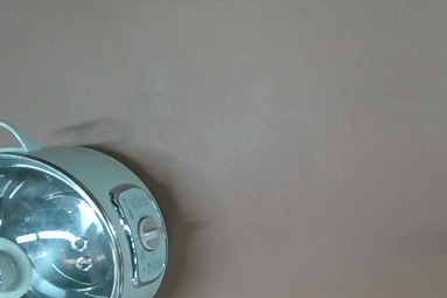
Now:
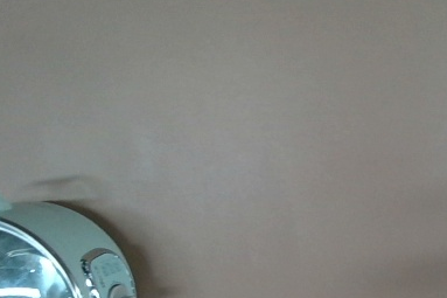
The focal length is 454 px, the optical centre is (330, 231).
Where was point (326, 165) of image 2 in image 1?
[340, 87]
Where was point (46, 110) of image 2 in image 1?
[63, 56]
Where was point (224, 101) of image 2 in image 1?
[233, 29]
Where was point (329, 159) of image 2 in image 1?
[343, 80]
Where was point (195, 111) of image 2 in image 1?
[206, 43]
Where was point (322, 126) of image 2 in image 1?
[334, 47]
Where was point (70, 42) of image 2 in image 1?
out of view
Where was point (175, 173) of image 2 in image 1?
[192, 108]
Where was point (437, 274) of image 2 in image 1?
out of view
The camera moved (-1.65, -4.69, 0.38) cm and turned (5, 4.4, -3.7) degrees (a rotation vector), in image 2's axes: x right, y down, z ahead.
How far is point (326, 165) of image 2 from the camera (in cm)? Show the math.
In image 1: (340, 87)
Lens distortion: small
With the camera's turn undone = (340, 87) rotated by (-5, -4.4, 3.7) degrees = (313, 129)
Disparity in y = 129 − 165 = -36 px
Pixels from centre = 129 − 231 = -102 px
Depth = (focal length × move down − pixels from centre × move ahead) / disparity = (454 × (-4.69) − (-102) × 0.38) / (-36) = (-2129.26 − (-38.76)) / (-36) = -2090.5 / (-36) = 58.1 cm
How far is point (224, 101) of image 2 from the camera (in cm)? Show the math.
In image 1: (233, 29)
Lens distortion: small
With the camera's turn undone = (233, 29) rotated by (-5, -4.4, 3.7) degrees = (212, 65)
Disparity in y = 65 − 101 = -36 px
Pixels from centre = 65 − 231 = -166 px
Depth = (focal length × move down − pixels from centre × move ahead) / disparity = (454 × (-4.69) − (-166) × 0.38) / (-36) = (-2129.26 − (-63.08)) / (-36) = -2066.18 / (-36) = 57.4 cm
